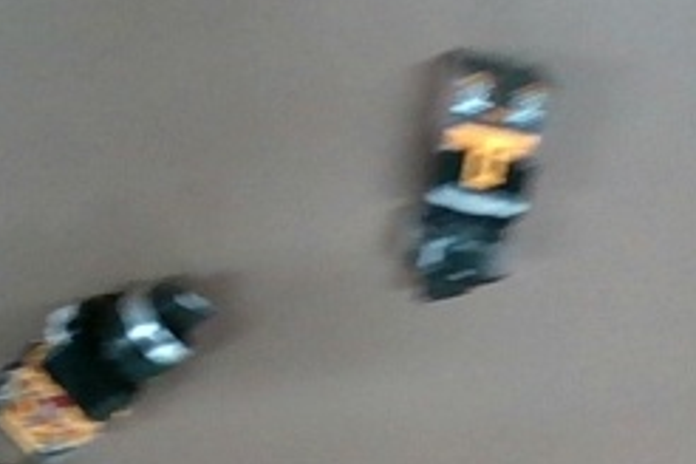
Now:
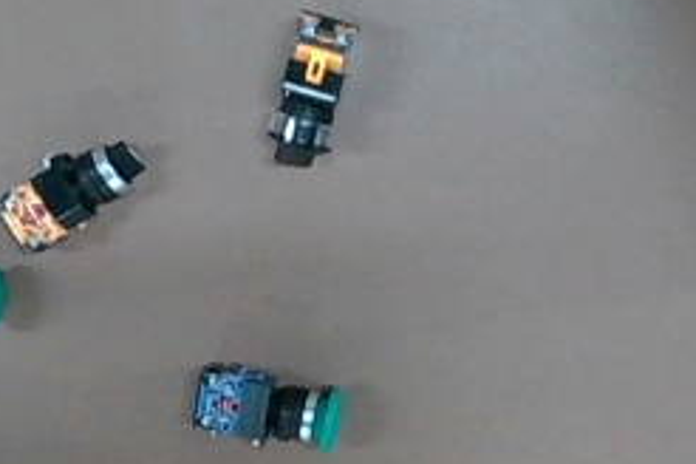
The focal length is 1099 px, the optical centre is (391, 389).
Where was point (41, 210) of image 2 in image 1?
[59, 405]
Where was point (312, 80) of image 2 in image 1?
[473, 182]
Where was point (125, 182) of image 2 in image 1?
[182, 344]
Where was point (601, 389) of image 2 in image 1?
out of view
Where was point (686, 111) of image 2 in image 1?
out of view
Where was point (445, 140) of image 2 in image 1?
[675, 225]
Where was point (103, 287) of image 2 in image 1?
out of view
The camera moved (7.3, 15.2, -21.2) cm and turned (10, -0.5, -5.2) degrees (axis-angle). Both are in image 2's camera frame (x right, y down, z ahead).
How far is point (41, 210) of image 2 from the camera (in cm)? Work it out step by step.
Match in image 1: (59, 405)
Lens distortion: small
Corrected for the turn = (59, 405) rotated by (-10, 0.5, 5.2) degrees = (56, 568)
Disparity in y = 568 - 210 = 358 px
Pixels from centre = 568 - 389 = 179 px
Depth = (focal length * move down - pixels from centre * move ahead) / disparity = (1099 * 15.2 - 179 * (-21.2)) / 358 = (16704.8 - (-3794.8)) / 358 = 20499.6 / 358 = 57.3 cm
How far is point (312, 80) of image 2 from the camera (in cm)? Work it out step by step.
Match in image 1: (473, 182)
Lens distortion: small
Corrected for the turn = (473, 182) rotated by (-10, 0.5, 5.2) degrees = (491, 384)
Disparity in y = 384 - 80 = 304 px
Pixels from centre = 384 - 389 = -5 px
Depth = (focal length * move down - pixels from centre * move ahead) / disparity = (1099 * 15.2 - (-5) * (-21.2)) / 304 = (16704.8 - 106) / 304 = 16598.8 / 304 = 54.6 cm
